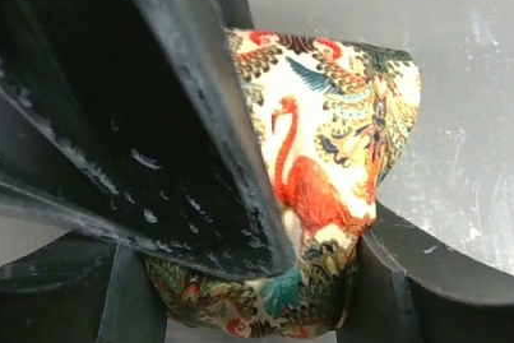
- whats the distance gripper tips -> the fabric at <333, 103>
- 6.1cm
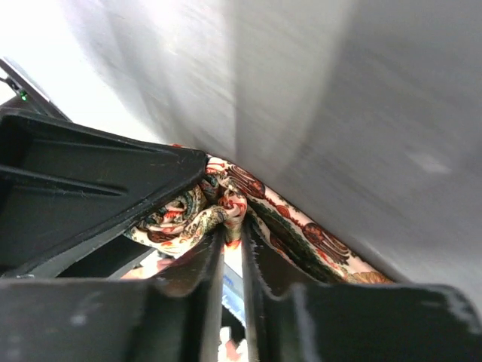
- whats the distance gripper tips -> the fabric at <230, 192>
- 3.4cm
